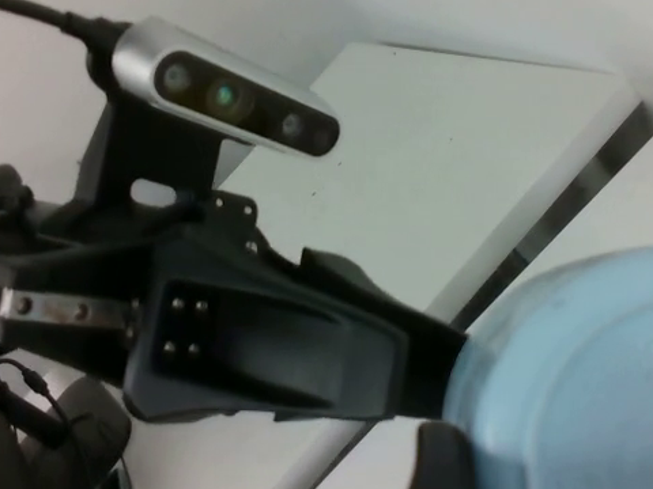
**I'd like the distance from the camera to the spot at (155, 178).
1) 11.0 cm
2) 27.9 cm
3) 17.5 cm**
2) 27.9 cm

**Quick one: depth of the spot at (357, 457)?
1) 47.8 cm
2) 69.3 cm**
2) 69.3 cm

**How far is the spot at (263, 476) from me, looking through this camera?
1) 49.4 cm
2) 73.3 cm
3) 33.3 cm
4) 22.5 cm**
2) 73.3 cm

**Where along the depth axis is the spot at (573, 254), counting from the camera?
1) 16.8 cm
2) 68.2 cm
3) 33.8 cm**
2) 68.2 cm

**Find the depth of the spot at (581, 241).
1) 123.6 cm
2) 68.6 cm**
2) 68.6 cm

